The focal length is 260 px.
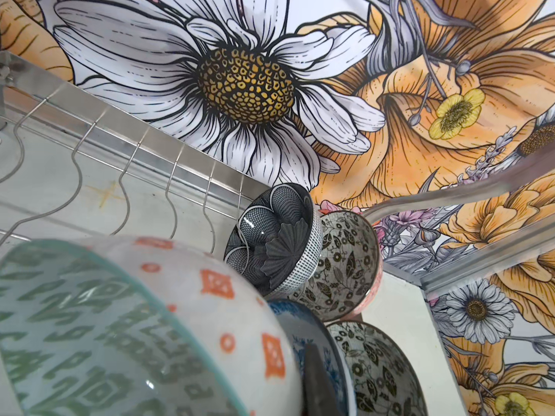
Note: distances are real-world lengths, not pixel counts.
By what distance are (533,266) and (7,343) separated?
69.2 cm

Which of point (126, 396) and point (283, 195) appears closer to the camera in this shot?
point (126, 396)

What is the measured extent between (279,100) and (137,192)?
0.600 ft

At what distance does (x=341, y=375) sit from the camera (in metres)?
0.137

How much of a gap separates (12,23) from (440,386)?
2.246ft

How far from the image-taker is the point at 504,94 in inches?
11.31

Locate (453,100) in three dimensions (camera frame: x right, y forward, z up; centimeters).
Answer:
(20.9, 29.2, 11.9)

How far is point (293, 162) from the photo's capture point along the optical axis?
358 millimetres

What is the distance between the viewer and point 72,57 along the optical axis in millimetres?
269

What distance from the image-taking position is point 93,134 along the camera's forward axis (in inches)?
10.28

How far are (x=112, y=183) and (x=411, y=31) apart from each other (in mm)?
333

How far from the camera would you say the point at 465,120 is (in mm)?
310

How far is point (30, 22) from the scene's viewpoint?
0.816 feet

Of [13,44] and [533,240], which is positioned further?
[533,240]

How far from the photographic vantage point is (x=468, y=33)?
0.807 ft

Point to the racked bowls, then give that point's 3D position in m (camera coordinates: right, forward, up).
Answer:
[345, 264], at (0.083, 0.307, -0.065)

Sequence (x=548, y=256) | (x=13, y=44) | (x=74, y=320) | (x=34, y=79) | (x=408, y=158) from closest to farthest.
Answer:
(x=74, y=320), (x=34, y=79), (x=13, y=44), (x=408, y=158), (x=548, y=256)

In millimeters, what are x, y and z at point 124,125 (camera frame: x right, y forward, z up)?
(-145, 252, 73)
